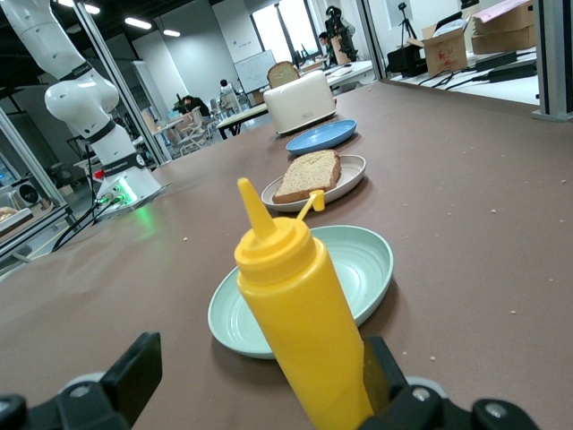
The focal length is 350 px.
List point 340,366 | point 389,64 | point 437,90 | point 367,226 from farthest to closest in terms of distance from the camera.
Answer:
point 389,64 > point 437,90 > point 367,226 > point 340,366

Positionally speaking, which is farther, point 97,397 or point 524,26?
point 524,26

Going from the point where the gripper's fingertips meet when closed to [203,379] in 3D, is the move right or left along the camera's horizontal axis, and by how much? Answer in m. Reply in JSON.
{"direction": "left", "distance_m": 0.067}

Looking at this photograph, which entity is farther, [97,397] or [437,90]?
[437,90]

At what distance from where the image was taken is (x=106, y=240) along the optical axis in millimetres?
853

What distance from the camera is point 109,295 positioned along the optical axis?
553 millimetres

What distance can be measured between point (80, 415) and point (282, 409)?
19.1 cm

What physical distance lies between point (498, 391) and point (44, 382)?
46.4 cm

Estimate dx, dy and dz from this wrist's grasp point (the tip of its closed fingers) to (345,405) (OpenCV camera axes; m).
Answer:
(0.041, 0.041, 0.020)

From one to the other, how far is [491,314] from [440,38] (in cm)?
119.2

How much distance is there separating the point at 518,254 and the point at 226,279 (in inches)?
11.75

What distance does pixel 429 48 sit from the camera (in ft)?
4.00

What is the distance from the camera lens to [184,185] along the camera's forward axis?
43.39 inches

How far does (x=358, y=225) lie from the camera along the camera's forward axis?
46.6 cm

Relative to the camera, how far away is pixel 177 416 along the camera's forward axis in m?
0.28

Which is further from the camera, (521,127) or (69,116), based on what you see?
(69,116)

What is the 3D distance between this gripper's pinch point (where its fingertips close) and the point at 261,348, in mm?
150

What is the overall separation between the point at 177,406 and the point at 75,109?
3.057 feet

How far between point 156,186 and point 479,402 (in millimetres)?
1175

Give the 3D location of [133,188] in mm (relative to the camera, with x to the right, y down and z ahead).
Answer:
(-488, -88, 1085)

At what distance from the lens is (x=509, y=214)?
36.7 centimetres

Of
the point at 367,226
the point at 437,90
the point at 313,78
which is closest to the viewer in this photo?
the point at 367,226

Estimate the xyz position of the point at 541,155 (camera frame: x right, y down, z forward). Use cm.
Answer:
(33.5, -8.1, 45.6)

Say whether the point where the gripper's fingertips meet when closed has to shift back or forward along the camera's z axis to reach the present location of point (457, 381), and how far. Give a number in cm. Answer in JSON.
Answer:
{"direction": "forward", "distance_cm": 6.3}

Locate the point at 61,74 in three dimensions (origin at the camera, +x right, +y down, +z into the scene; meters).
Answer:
(-0.656, -0.409, 0.989)

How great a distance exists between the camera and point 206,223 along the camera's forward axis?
27.59 inches

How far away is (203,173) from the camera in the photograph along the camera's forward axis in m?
1.17
